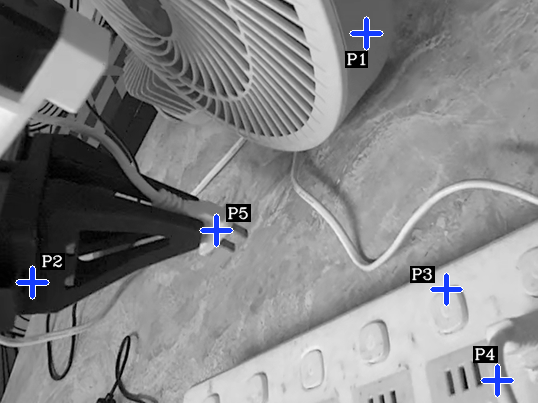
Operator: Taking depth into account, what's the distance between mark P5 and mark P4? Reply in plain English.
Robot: Estimated: 7.6 inches.
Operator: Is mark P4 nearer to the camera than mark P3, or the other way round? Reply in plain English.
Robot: Mark P4, it seems.
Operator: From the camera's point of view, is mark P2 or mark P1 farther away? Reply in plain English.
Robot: The farther one is mark P2.
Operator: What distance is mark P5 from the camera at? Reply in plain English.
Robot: 13.3 inches.
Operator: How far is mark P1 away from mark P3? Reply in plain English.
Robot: roughly 4.5 inches
